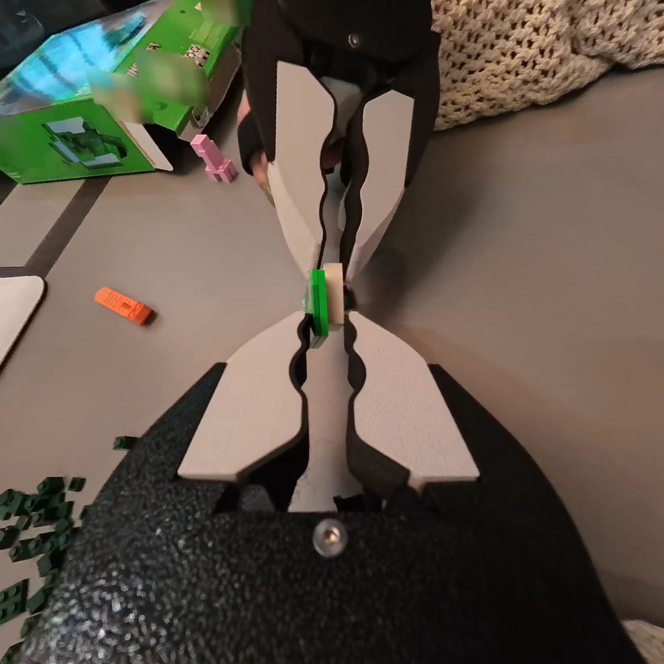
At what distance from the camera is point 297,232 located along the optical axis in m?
0.14

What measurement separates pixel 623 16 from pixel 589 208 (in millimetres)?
135

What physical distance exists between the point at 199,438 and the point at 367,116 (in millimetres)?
153

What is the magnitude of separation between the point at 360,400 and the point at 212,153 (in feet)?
0.96

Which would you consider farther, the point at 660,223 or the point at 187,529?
the point at 660,223

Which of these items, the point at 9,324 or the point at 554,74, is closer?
the point at 554,74

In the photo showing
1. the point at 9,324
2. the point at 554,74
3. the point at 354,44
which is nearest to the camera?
the point at 354,44

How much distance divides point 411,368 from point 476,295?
0.364ft

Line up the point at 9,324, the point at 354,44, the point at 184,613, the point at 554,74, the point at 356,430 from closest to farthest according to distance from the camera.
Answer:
the point at 184,613 < the point at 356,430 < the point at 354,44 < the point at 554,74 < the point at 9,324

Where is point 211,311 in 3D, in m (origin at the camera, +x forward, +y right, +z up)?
(0.225, -0.094, 0.015)

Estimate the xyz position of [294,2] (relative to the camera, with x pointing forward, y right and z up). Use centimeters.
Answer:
(12.2, -1.6, 13.6)

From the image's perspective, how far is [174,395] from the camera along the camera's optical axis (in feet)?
0.65

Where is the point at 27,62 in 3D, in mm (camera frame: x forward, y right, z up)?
(390, -412, 364)

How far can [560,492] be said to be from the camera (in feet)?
0.42

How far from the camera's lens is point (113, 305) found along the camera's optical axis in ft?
0.81

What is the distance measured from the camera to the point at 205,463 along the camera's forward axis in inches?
2.52

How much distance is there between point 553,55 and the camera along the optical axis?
0.687 feet

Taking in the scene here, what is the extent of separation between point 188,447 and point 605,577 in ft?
0.54

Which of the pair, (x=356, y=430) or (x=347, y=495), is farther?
(x=347, y=495)

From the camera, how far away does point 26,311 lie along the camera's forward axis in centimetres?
27.5

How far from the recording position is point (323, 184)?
0.449 feet

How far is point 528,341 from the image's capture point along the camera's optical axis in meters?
0.16

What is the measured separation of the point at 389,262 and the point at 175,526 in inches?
7.37
